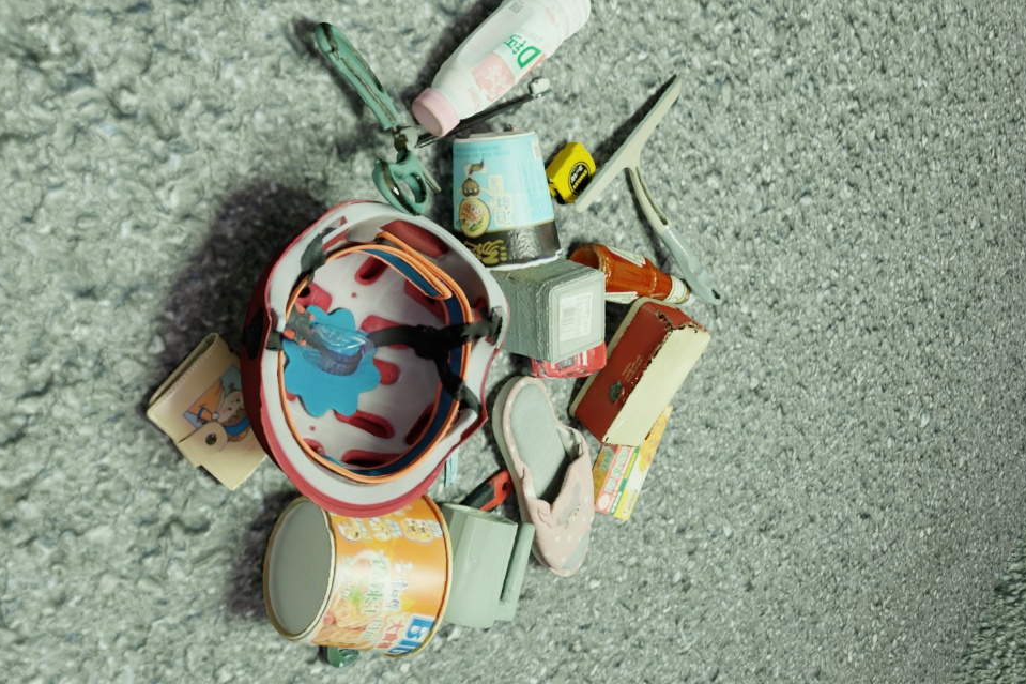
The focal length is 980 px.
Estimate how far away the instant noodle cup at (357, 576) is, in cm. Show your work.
Edges: (263, 576), (451, 576)
Real size across the line of sight ≈ 16.5 cm
Size in pixels = 451 − 263 = 188 px
Distance = focal length × real size / size in pixels = 980 × 16.5 / 188 = 86.0 cm
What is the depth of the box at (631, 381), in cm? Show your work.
Edges: (679, 308), (594, 437)
Real size across the line of sight ≈ 17.6 cm
Size in pixels = √((679 − 594)² + (437 − 308)²) = 154 px
Distance = focal length × real size / size in pixels = 980 × 17.6 / 154 = 112.0 cm
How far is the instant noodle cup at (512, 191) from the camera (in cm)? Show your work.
Edges: (506, 131), (506, 268)
Real size across the line of sight ≈ 12.7 cm
Size in pixels = 268 − 131 = 137 px
Distance = focal length × real size / size in pixels = 980 × 12.7 / 137 = 90.8 cm
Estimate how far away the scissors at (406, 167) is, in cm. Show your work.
Edges: (339, 29), (418, 215)
Real size across the line of sight ≈ 16.1 cm
Size in pixels = √((418 − 339)² + (215 − 29)²) = 202 px
Distance = focal length × real size / size in pixels = 980 × 16.1 / 202 = 78.1 cm
